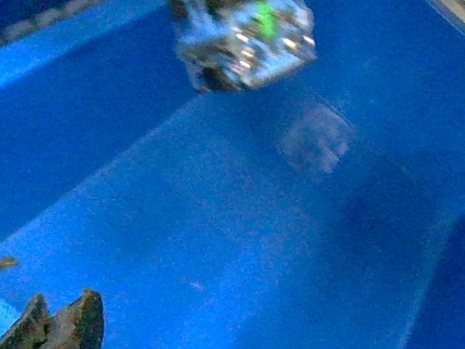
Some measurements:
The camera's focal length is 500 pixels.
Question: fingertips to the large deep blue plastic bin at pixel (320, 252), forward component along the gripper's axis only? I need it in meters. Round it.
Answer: 0.33

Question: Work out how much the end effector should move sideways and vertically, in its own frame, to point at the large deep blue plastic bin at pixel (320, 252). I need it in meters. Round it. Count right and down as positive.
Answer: [+0.04, +0.22]

